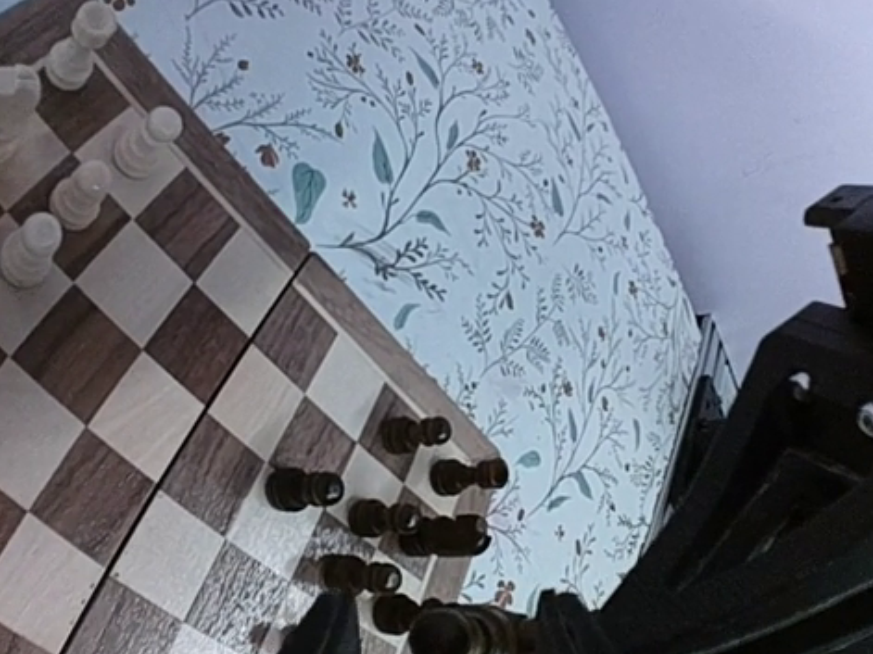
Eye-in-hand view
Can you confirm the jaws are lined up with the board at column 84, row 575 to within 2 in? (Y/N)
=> N
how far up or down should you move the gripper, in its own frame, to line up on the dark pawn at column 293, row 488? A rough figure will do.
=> It's 2 in down in the gripper's frame.
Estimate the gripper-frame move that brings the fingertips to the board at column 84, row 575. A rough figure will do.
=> Go 4 in left, 2 in down and 1 in forward.
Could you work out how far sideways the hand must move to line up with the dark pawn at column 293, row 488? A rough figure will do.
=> Roughly 2 in left.
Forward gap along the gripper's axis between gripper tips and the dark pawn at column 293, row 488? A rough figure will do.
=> Still 3 in.
